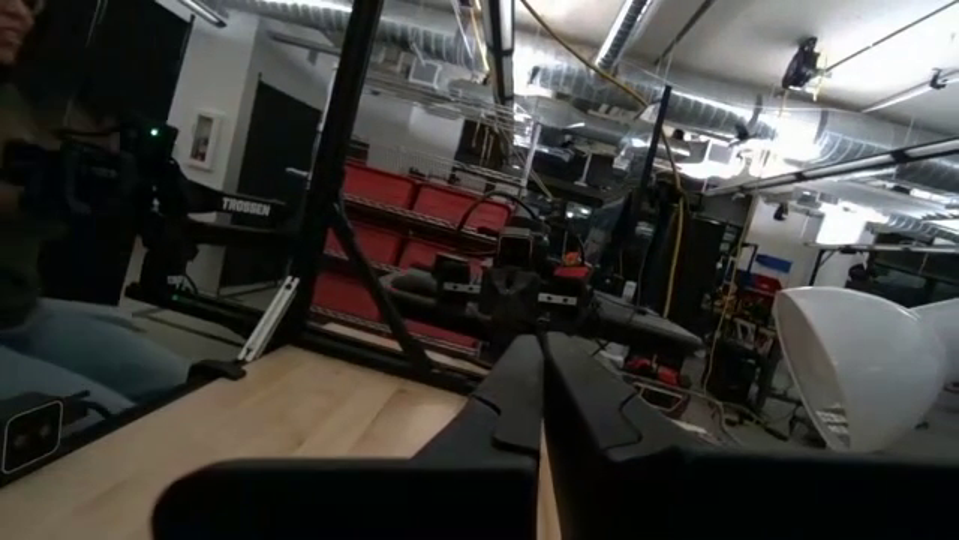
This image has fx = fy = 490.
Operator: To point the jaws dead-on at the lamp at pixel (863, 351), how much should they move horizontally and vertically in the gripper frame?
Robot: In the gripper frame, pointing the fingers straight at the lamp at pixel (863, 351) calls for a shift of 0.245 m right and 0.110 m down.
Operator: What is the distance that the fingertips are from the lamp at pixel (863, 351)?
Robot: The separation between the fingertips and the lamp at pixel (863, 351) measures 0.330 m.
